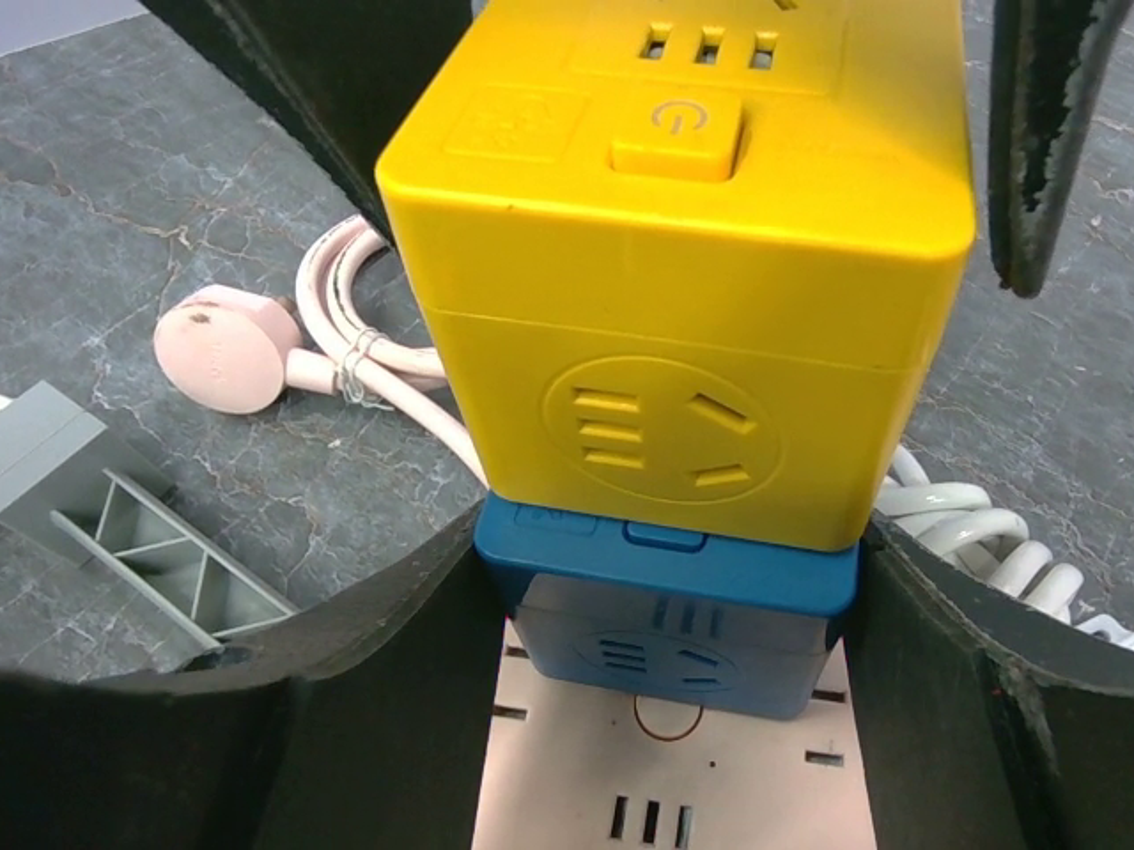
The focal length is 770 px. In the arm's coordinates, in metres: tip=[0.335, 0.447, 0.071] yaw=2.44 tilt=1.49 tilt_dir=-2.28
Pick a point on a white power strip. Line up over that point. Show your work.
White power strip: at (594, 787)
Where the gripper would land: (673, 513)
Gap right in the image ≈ -0.016 m
Gap up in the image ≈ -0.043 m
Image right, in the arm's axes = (cos(yaw), sin(yaw)) = (cos(2.44), sin(2.44)) = (-0.764, 0.645)
Image up, in the arm's axes = (-sin(yaw), cos(yaw)) = (-0.645, -0.764)
Move = gap right × image right + gap up × image up = -0.016 × (-0.764, 0.645) + (-0.043) × (-0.645, -0.764) = (0.040, 0.023) m
Goal = tip + move = (0.335, 0.447) + (0.040, 0.023) = (0.375, 0.470) m
Distance to move = √(0.040² + 0.023²) = 0.046 m
Lined up before moving (within 0.02 m)? 0.046 ≥ 0.02, so no
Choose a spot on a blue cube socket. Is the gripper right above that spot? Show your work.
Blue cube socket: at (677, 615)
Where the gripper would land: (673, 513)
Gap right in the image ≈ 0.001 m
Gap up in the image ≈ -0.027 m
Image right, in the arm's axes = (cos(yaw), sin(yaw)) = (cos(2.44), sin(2.44)) = (-0.764, 0.645)
Image up, in the arm's axes = (-sin(yaw), cos(yaw)) = (-0.645, -0.764)
Move = gap right × image right + gap up × image up = 0.001 × (-0.764, 0.645) + (-0.027) × (-0.645, -0.764) = (0.017, 0.021) m
Goal = tip + move = (0.335, 0.447) + (0.017, 0.021) = (0.352, 0.468) m
Distance to move = √(0.017² + 0.021²) = 0.027 m
Lined up (within 0.02 m)? 0.027 ≥ 0.02, so no
